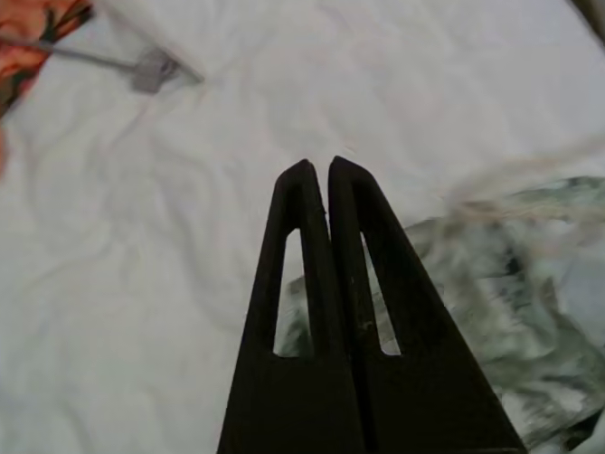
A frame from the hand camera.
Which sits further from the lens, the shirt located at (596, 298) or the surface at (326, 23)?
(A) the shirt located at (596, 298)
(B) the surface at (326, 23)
B
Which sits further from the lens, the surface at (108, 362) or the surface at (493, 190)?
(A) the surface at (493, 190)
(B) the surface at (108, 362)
A
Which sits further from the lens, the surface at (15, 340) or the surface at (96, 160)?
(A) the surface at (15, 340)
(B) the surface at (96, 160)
B
